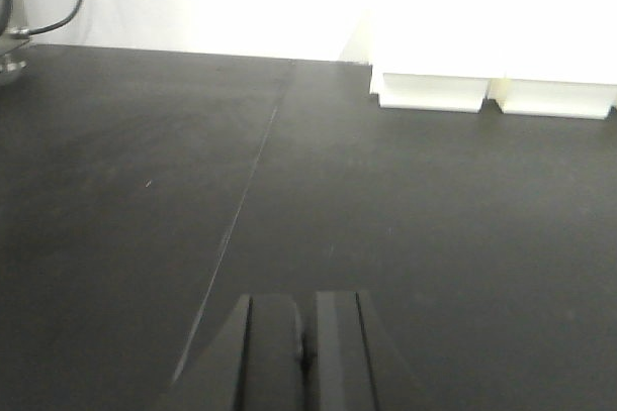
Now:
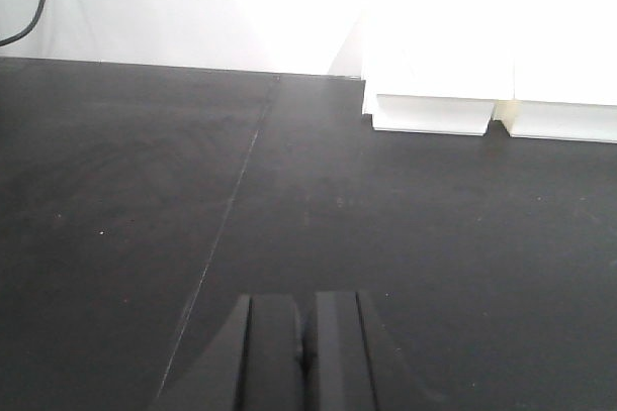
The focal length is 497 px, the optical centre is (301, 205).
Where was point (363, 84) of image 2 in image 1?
[370, 68]
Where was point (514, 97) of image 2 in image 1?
[505, 76]
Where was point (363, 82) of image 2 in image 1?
[370, 66]
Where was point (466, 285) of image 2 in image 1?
[455, 225]
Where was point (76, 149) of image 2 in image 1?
[118, 120]
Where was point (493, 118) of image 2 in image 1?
[487, 96]
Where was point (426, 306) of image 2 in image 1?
[420, 239]
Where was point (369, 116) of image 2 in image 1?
[376, 95]
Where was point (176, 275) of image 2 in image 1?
[212, 214]
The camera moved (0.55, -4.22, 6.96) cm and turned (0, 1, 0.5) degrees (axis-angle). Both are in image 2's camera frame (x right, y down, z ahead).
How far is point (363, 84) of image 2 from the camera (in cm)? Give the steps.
In image 1: (370, 68)
Lens distortion: small
With the camera's turn undone = (370, 68) rotated by (0, -1, -0.5) degrees = (360, 68)
Shift in y = 68 - 84 = -16 px
Pixels from centre = 68 - 205 = -137 px
Depth = (focal length · move down - pixels from centre · move ahead) / shift = (497 · (-4.22) - (-137) · 6.96) / (-16) = (-2097.34 - (-953.52)) / (-16) = -1143.82 / (-16) = 71.5 cm
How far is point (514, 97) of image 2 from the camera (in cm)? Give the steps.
In image 1: (505, 76)
Lens distortion: small
With the camera's turn undone = (505, 76) rotated by (0, -1, -0.5) degrees = (494, 75)
Shift in y = 75 - 97 = -22 px
Pixels from centre = 75 - 205 = -130 px
Depth = (focal length · move down - pixels from centre · move ahead) / shift = (497 · (-4.22) - (-130) · 6.96) / (-22) = (-2097.34 - (-904.8)) / (-22) = -1192.54 / (-22) = 54.2 cm
